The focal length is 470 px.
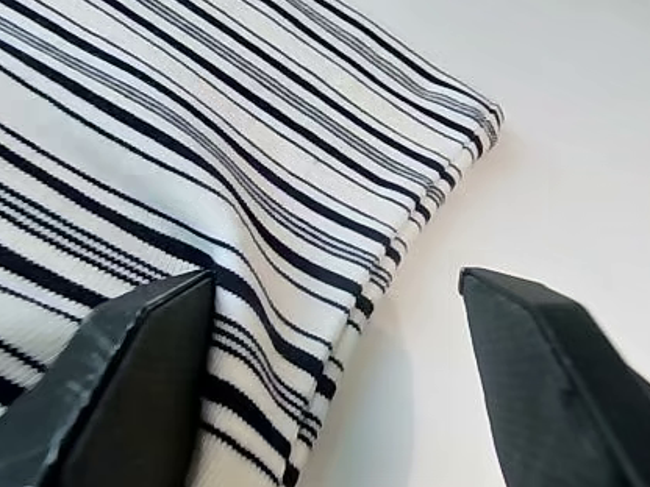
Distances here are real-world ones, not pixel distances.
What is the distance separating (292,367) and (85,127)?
67 mm

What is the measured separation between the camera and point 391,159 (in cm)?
14.7

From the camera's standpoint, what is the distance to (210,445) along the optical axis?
0.081 meters

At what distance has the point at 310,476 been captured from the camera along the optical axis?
0.298 ft

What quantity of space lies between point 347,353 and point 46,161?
0.073 metres

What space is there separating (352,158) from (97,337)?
0.094 m

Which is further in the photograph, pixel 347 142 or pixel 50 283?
pixel 347 142

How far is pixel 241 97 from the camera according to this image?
5.40 inches

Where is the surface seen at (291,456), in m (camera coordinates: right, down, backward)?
(-0.006, 0.040, -0.089)

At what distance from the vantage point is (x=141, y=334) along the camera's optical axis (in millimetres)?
67

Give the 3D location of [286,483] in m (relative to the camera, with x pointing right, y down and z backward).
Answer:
(-0.007, 0.044, -0.086)

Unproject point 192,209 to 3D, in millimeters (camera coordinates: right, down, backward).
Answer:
(-28, -7, -102)

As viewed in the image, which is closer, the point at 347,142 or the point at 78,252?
the point at 78,252

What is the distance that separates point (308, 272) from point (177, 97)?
0.182 feet

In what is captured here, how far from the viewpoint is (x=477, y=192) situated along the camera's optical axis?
157 millimetres

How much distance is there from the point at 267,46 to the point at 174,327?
111 mm

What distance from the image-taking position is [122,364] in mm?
63

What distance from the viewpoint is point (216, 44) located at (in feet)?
0.477

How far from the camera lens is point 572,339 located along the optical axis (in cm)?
6.3

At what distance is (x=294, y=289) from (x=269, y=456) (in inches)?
1.42
